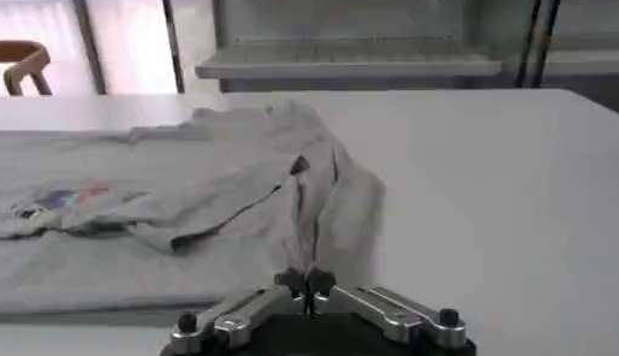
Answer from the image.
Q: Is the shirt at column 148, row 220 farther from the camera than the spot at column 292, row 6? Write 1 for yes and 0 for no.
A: 0
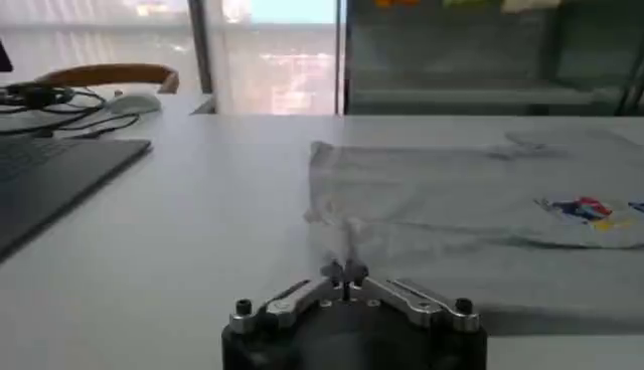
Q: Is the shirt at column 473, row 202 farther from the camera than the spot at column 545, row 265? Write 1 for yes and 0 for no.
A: 1
